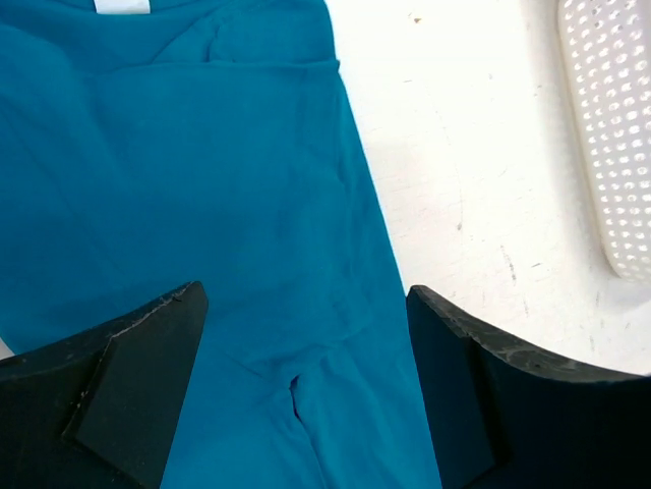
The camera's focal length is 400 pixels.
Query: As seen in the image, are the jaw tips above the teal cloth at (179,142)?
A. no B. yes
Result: A
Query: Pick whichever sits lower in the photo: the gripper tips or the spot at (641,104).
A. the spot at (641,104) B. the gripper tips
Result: B
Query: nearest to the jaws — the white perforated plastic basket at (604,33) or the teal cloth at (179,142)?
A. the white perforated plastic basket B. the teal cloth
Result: B
